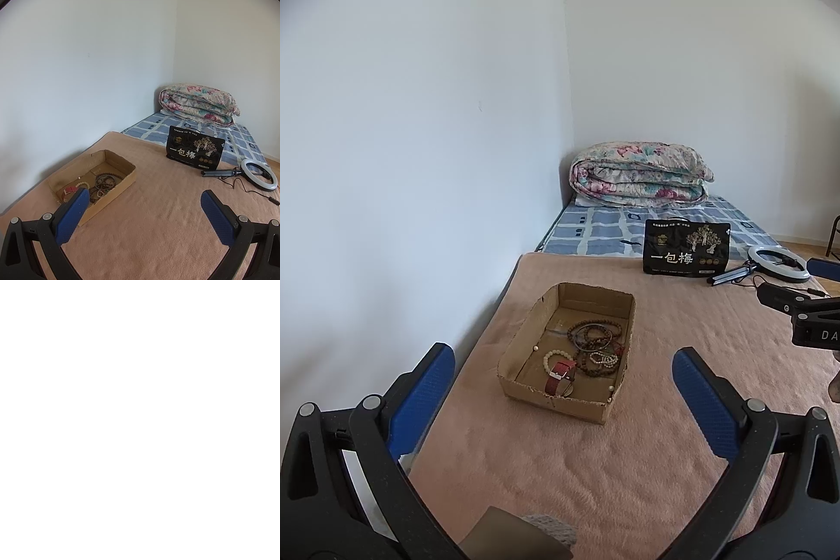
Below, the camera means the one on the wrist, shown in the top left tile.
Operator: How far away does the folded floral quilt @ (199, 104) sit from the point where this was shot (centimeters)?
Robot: The folded floral quilt @ (199, 104) sits 106.2cm from the camera.
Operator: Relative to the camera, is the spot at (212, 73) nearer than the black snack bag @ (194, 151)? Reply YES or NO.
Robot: NO
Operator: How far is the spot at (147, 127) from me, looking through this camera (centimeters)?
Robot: From the viewpoint of this photo, the spot at (147, 127) is 95.9cm away.
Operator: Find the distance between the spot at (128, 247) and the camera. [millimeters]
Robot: Looking through the camera, the spot at (128, 247) is about 243mm away.
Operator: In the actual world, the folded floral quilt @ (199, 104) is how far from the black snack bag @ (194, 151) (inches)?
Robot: The black snack bag @ (194, 151) lies at a distance from the folded floral quilt @ (199, 104) of about 28.3in.
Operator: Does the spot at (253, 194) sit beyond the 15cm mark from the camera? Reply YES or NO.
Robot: YES
